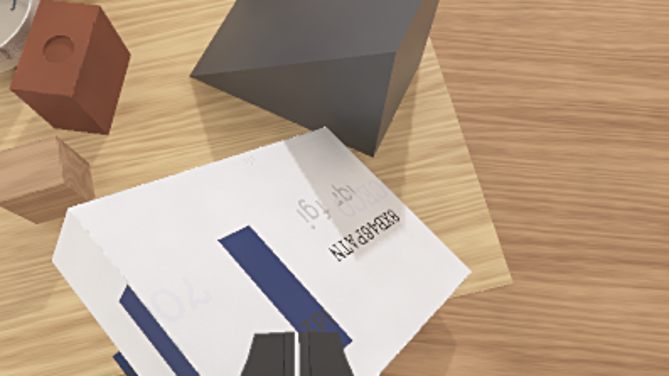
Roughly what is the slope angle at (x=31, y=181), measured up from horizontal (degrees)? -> 0
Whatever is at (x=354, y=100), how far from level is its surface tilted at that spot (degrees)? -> 90
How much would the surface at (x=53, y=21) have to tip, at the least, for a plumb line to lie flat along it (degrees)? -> 90
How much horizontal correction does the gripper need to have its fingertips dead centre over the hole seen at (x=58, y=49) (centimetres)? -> 23
